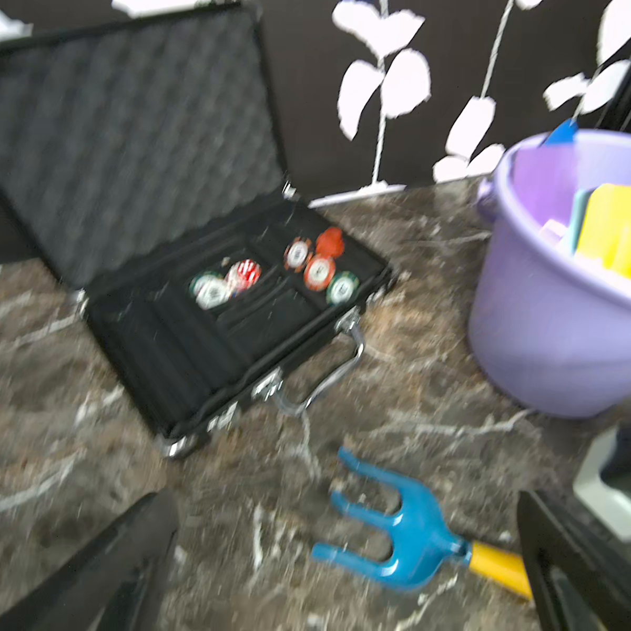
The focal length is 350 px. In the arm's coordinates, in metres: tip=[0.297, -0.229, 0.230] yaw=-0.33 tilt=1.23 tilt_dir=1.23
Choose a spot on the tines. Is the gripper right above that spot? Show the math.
Tines: pixel (340, 553)
Going straight down, the gripper lands at: (332, 605)
Gap right in the image ≈ 0.005 m
Gap up in the image ≈ 0.029 m
Image right, in the arm's axes = (cos(yaw), sin(yaw)) = (cos(-0.33), sin(-0.33)) = (0.946, -0.324)
Image up, in the arm's axes = (-sin(yaw), cos(yaw)) = (0.324, 0.946)
Move = gap right · image right + gap up · image up = 0.005 · (0.946, -0.324) + 0.029 · (0.324, 0.946) = (0.014, 0.026) m
Goal = tip + move = (0.297, -0.229) + (0.014, 0.026) = (0.311, -0.203) m
Length of the move = √(0.014² + 0.026²) = 0.030 m
Lined up (within 0.02 m)? 0.030 ≥ 0.02, so no
